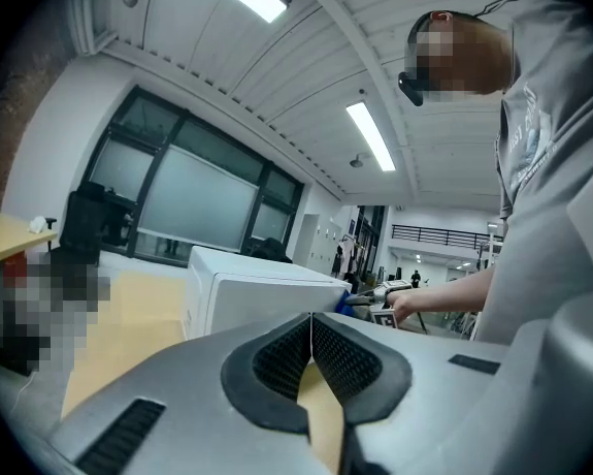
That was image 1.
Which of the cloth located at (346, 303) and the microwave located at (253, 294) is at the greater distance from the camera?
The cloth is more distant.

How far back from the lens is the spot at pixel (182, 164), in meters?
I'd say 1.96 meters.

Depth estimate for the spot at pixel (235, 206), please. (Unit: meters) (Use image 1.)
That's 2.64 meters.

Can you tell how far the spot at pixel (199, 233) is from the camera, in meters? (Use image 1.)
It's roughly 2.30 meters from the lens.

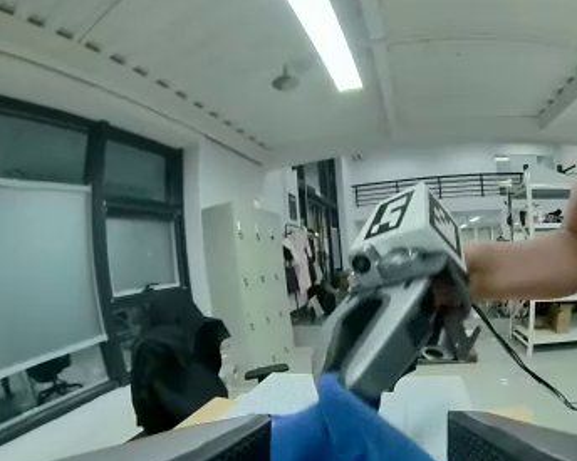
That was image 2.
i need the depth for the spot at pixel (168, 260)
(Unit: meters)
Close to 2.74 meters.

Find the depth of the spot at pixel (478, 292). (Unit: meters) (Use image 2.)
That's 0.21 meters.

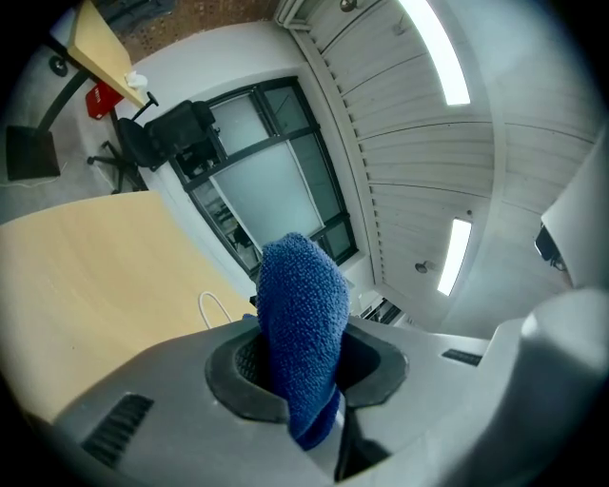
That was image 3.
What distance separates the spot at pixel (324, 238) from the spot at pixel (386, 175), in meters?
~1.59 meters

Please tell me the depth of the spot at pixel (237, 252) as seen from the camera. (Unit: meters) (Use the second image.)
2.53 meters, roughly.

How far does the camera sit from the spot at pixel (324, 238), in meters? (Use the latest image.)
The depth is 2.87 meters.

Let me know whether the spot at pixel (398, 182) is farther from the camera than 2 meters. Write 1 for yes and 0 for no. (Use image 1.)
1

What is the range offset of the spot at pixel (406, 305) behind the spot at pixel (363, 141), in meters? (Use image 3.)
Depth difference is 1.04 meters.

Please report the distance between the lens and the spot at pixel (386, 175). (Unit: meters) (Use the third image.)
The depth is 1.90 meters.

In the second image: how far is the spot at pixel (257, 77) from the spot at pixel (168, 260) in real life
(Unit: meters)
They're about 1.99 meters apart.

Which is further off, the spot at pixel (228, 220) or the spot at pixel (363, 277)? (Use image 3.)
Looks like the spot at pixel (363, 277).

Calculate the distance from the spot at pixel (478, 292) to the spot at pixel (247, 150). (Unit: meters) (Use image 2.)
About 3.66 meters, straight-line.

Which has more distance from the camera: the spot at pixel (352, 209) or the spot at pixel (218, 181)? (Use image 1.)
The spot at pixel (352, 209) is the farther one.

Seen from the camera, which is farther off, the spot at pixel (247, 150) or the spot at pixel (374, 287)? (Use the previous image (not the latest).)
The farther one is the spot at pixel (247, 150).

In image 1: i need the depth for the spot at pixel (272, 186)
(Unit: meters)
3.16 meters from the camera.

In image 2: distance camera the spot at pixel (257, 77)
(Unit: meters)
Maybe 2.43 meters.

